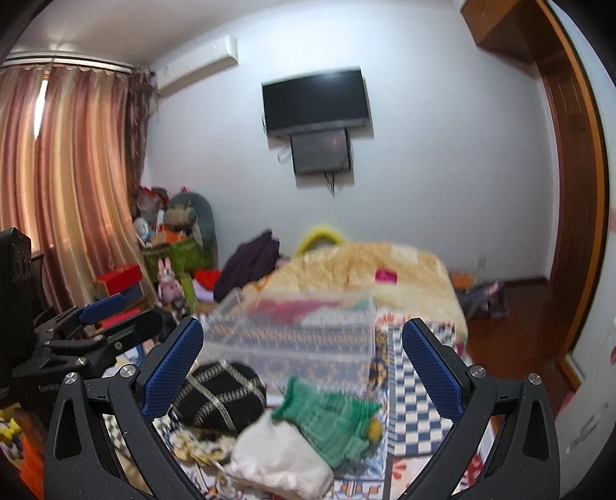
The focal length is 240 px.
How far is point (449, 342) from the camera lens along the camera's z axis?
32.8 cm

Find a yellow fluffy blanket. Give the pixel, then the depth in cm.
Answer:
(370, 265), 88.1 cm

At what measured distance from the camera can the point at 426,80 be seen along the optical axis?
46.31 inches

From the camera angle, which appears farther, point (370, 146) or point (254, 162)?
point (254, 162)

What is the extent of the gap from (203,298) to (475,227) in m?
1.89

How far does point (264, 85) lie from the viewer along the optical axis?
4.616 ft

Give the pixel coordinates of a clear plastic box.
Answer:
(293, 327)

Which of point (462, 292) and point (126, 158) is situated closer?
point (462, 292)

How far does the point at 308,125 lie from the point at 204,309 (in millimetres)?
1308

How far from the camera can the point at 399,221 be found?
157.1 centimetres

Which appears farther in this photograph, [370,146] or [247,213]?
[247,213]

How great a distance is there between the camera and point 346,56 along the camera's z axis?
125.8 cm

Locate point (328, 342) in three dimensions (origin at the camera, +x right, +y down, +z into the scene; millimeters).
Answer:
(46, 146, 381)

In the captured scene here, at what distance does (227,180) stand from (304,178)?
0.63 meters

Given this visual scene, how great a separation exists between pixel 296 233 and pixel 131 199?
1.54 metres

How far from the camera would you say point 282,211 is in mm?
1757

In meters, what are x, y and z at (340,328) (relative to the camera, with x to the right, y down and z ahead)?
(0.071, 0.130, 0.409)

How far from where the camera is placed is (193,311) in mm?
1077

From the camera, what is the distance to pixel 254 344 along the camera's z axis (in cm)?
39.7
